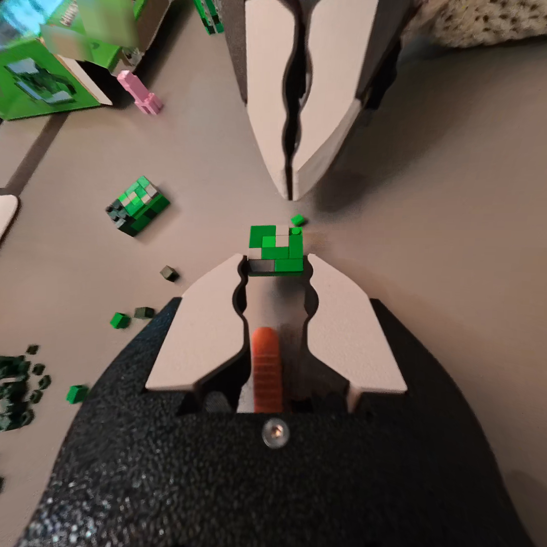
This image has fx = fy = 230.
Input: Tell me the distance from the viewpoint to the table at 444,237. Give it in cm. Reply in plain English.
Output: The table at 444,237 has a depth from the camera of 13.8cm.
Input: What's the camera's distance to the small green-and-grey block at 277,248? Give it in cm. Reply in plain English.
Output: From the viewpoint of this photo, the small green-and-grey block at 277,248 is 13.4cm away.
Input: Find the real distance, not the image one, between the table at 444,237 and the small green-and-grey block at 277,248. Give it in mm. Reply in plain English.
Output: As the crow flies, the table at 444,237 to the small green-and-grey block at 277,248 is 101mm.
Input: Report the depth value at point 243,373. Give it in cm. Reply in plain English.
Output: Relative to the camera, point 243,373 sits at a depth of 7.4cm.
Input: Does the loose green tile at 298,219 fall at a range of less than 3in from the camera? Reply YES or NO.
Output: NO.
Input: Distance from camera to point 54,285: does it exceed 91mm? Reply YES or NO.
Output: YES.
